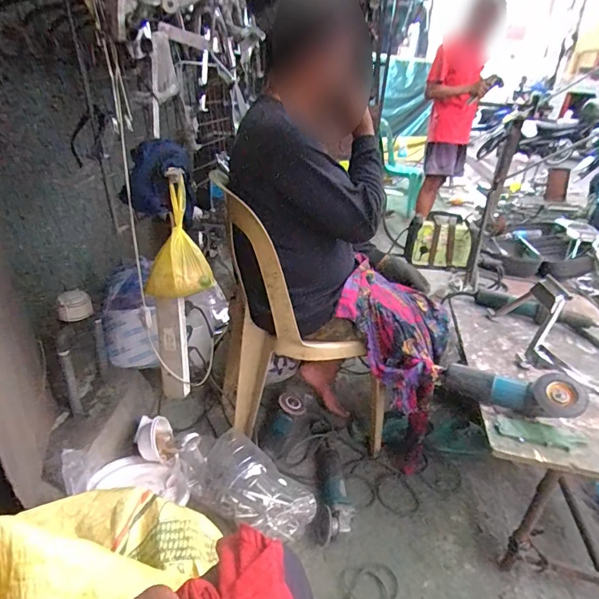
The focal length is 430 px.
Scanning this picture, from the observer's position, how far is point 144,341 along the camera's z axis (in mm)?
1380

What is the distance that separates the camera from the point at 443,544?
1061 millimetres

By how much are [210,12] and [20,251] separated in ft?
2.49

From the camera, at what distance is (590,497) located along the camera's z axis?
1212mm

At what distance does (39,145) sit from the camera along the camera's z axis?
3.853 ft

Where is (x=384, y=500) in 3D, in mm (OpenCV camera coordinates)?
(230, 548, 1168)

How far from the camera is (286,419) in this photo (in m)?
1.32

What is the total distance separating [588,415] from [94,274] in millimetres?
1447

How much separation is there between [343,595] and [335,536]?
0.14 meters

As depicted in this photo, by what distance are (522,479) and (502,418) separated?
481 millimetres

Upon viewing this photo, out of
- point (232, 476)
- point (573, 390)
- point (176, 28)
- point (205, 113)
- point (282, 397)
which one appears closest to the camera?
point (573, 390)

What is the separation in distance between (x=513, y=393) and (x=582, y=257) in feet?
6.43

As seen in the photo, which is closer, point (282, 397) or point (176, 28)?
point (176, 28)

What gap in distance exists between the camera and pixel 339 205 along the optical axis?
100.0 cm

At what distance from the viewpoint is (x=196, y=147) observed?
1101 mm

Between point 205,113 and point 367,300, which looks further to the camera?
point 205,113

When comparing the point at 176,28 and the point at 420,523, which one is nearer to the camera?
the point at 176,28

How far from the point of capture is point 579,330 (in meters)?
1.28

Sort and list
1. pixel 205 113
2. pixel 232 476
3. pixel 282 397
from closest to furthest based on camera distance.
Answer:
pixel 232 476 < pixel 205 113 < pixel 282 397

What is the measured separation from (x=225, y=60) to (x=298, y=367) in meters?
0.97

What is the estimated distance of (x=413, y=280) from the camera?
4.059ft

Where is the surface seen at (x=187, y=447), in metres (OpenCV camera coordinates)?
(-0.306, 0.404, 1.173)

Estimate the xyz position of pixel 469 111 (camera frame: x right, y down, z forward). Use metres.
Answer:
(0.943, -1.044, 2.378)
